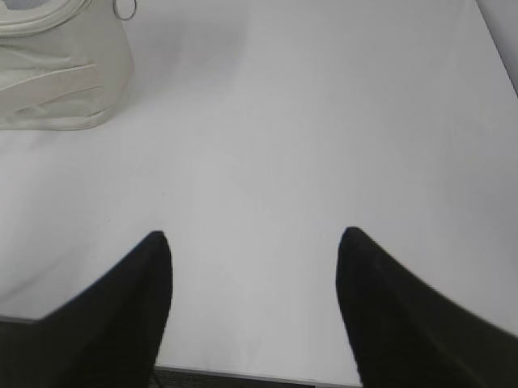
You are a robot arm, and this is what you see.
> Give me the range from the camera to the bag located at x=61, y=77.
(A) 8.6 inches
(B) 4.7 inches
(C) 15.9 inches
(D) 2.5 inches
C
> For a straight-on approach to the bag located at x=61, y=77, what lateral and vertical repositioning does the gripper need first?
(A) left 7.5 inches and up 0.0 inches
(B) right 7.5 inches and up 0.0 inches
A
